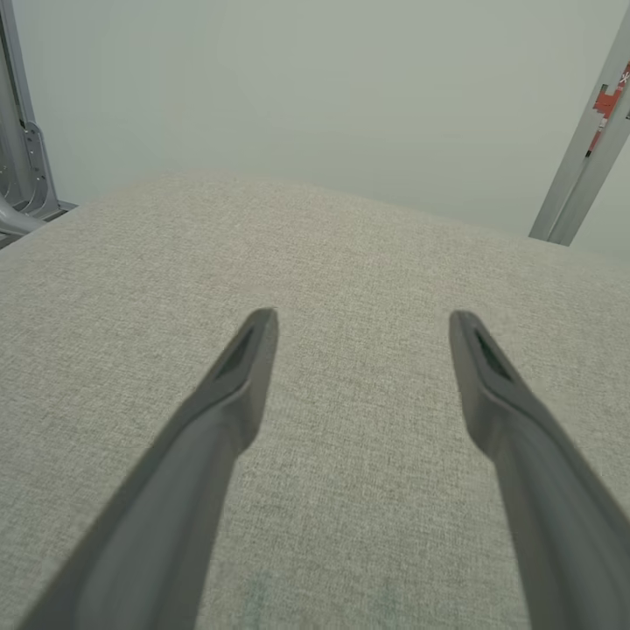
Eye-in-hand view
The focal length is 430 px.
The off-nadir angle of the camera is 48°.
